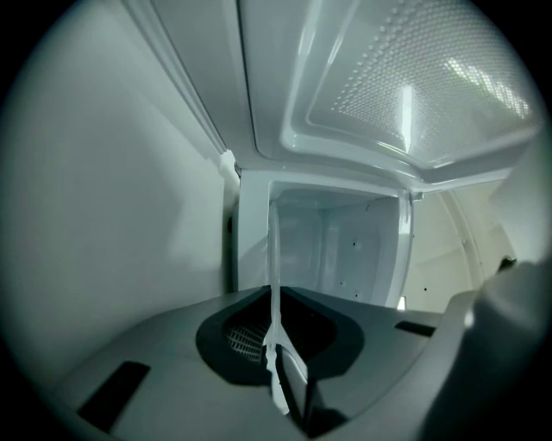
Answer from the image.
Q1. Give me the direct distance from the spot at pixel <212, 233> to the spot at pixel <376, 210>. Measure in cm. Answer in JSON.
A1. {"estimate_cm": 23.4}

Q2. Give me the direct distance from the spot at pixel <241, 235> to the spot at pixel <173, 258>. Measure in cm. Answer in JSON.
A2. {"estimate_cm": 6.6}

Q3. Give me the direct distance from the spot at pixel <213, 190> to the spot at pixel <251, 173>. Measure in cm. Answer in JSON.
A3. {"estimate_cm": 3.9}

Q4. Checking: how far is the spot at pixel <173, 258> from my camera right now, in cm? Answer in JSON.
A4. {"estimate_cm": 6.3}

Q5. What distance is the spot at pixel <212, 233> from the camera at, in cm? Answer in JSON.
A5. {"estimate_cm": 11.5}

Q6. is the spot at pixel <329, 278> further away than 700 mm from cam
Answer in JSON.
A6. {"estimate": false}

